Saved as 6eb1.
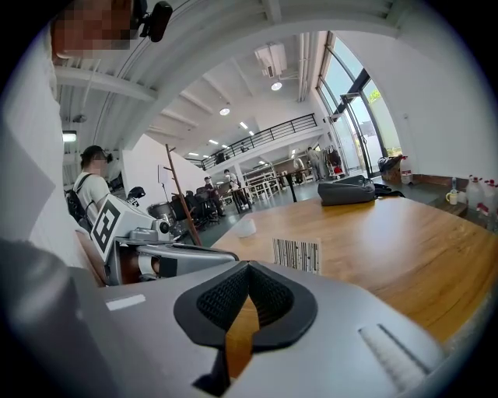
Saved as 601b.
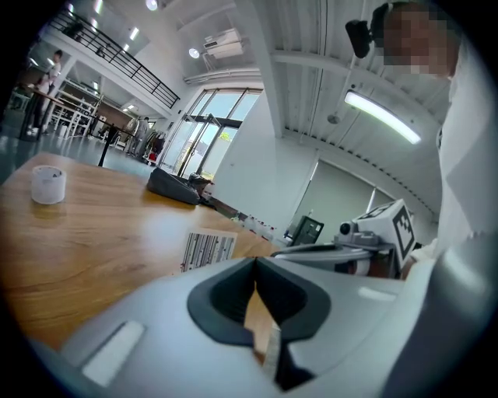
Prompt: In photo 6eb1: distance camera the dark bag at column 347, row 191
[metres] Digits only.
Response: 0.50

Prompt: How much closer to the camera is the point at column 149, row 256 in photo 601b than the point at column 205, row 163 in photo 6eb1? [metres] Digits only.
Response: 5.94

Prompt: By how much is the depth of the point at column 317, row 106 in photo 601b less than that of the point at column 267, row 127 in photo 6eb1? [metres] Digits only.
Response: 3.83

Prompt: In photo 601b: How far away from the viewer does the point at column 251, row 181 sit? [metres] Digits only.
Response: 2.93

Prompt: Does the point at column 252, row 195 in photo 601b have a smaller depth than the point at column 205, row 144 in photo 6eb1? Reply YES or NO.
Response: YES

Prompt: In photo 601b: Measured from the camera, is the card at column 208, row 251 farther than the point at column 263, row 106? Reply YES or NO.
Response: NO

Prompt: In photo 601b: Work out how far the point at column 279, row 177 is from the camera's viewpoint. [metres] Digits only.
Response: 2.77

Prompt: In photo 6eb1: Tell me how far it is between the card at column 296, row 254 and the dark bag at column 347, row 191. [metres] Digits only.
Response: 0.57

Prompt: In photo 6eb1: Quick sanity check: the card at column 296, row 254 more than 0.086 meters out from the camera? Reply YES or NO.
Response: YES

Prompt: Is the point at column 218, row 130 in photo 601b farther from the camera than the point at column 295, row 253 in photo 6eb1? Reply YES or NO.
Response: YES

